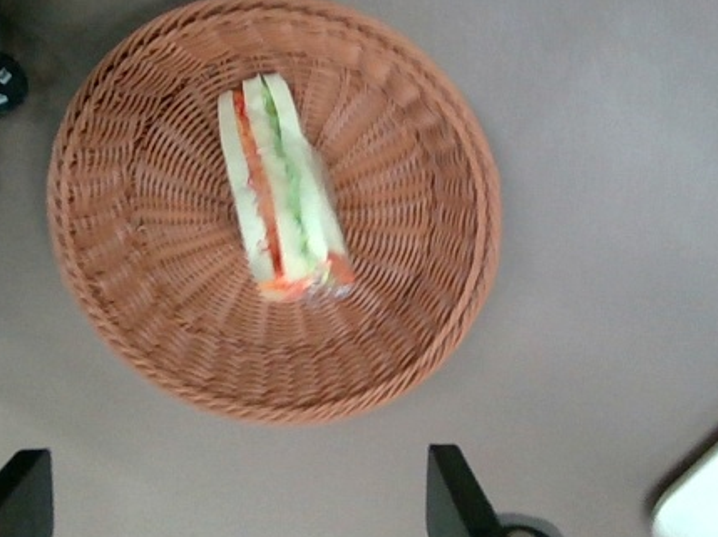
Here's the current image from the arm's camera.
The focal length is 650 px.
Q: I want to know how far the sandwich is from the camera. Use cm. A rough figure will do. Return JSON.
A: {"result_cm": 37}
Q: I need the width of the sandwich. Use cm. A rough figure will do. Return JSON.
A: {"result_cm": 5}
